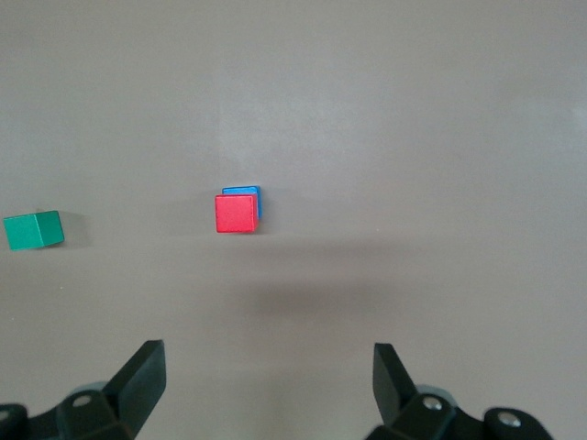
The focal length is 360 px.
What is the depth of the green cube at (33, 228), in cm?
51.9
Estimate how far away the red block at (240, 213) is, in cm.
45.4
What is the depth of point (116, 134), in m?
0.541
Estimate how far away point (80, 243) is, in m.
0.562
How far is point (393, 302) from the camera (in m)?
0.575
